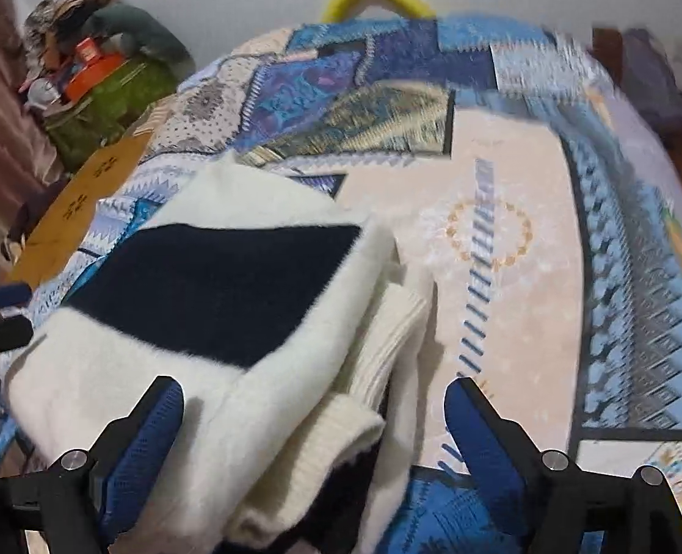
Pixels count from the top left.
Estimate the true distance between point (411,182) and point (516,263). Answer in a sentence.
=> Point (411,182) and point (516,263) sit about 97 mm from each other.
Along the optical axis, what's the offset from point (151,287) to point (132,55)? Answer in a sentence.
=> Measured from the camera, point (132,55) sits behind point (151,287) by 1093 mm.
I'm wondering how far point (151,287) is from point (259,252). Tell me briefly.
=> Straight-line distance, point (259,252) to point (151,287): 62 mm.
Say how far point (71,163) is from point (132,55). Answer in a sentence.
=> Measured in 3D, the distance from point (71,163) to point (132,55) is 664 mm.
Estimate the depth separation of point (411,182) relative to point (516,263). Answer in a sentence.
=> The extra depth of point (411,182) over point (516,263) is 56 mm.
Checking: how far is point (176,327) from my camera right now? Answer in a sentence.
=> Point (176,327) has a depth from the camera of 159 mm.
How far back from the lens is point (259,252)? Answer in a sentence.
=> Point (259,252) appears at a camera distance of 193 mm.
